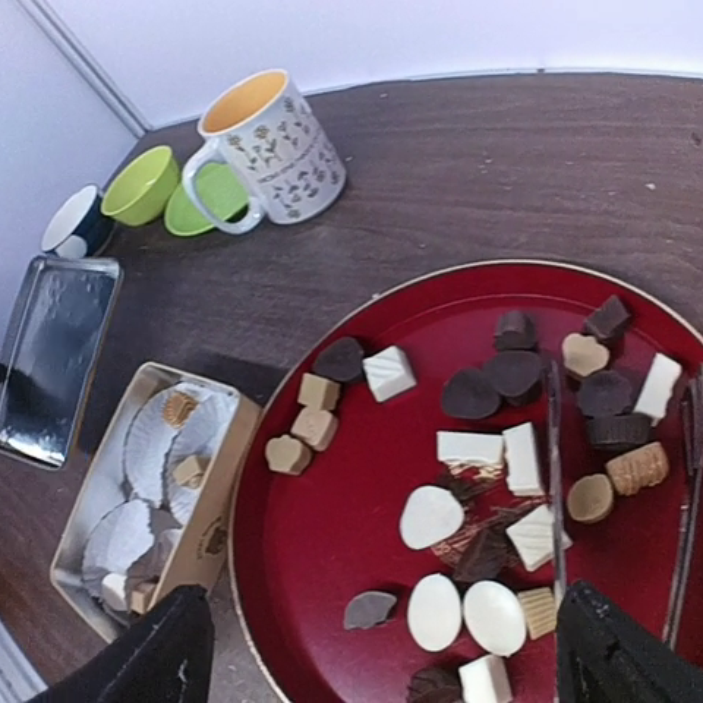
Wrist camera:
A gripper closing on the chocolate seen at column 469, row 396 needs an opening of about 30 millimetres.
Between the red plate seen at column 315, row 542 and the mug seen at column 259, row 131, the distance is 295 millimetres.
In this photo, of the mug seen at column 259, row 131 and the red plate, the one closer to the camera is the red plate.
